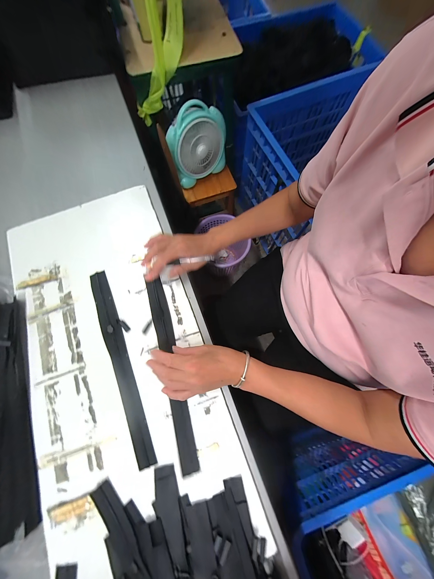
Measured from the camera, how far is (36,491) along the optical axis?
30.7 centimetres

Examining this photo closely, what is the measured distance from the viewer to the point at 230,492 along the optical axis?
300mm

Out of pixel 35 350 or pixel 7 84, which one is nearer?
pixel 35 350

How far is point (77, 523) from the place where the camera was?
293 mm

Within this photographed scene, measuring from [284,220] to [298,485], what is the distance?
0.68m

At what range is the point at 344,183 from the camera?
0.755ft

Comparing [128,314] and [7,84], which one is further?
[7,84]

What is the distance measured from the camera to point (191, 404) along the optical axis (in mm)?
337

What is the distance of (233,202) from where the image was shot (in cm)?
116.1

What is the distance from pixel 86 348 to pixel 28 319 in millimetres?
130

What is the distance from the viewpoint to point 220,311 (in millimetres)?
527

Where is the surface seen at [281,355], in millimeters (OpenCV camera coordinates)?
(167, 172, 503)

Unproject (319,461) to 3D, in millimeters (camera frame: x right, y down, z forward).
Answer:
(304, 511, 577)

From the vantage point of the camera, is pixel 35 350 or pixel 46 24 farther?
pixel 46 24

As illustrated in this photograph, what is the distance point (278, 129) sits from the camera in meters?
0.84

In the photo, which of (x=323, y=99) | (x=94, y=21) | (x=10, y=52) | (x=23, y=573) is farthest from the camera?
(x=323, y=99)

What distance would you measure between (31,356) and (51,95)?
0.66 metres

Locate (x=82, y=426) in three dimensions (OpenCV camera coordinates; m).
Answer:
(-0.226, 0.229, 0.326)

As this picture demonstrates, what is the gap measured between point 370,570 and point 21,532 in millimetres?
862

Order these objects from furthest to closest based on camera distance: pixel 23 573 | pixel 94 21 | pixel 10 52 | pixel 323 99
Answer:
pixel 323 99, pixel 10 52, pixel 94 21, pixel 23 573

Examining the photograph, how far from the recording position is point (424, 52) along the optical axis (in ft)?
0.51

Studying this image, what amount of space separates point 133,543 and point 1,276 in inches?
20.36

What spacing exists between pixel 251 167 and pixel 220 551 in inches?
43.57
